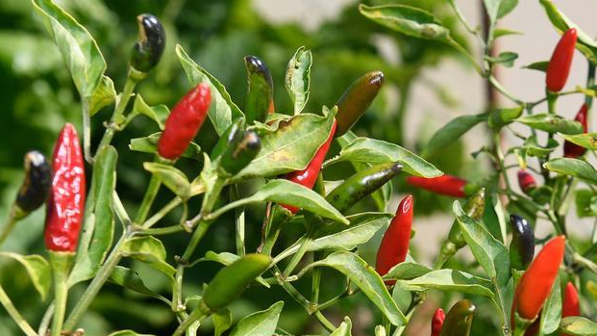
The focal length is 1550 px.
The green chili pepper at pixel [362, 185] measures 0.7 cm across.
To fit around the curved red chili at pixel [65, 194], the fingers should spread 0.9 cm.
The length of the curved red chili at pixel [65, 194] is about 3.4 cm.
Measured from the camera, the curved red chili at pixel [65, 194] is 40.7 cm away.
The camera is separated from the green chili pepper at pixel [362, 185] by 45.0 cm.
